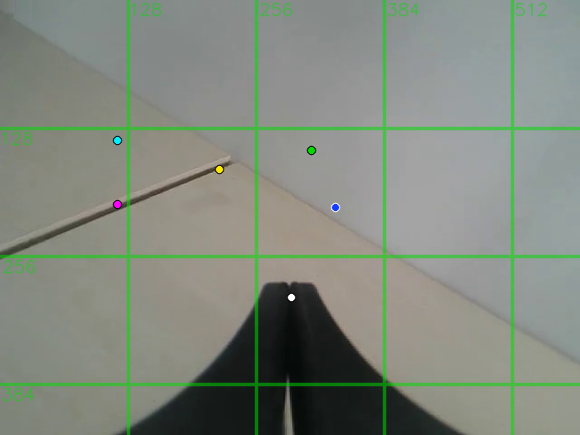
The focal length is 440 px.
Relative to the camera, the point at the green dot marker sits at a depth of 0.719 m.
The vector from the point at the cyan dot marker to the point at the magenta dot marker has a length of 0.171 m.
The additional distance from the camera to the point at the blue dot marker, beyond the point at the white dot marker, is 0.633 m.
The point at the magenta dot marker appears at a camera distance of 0.563 m.
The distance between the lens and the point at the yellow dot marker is 0.749 m.
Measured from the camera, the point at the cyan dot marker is 0.695 m away.
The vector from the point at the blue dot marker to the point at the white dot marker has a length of 0.638 m.
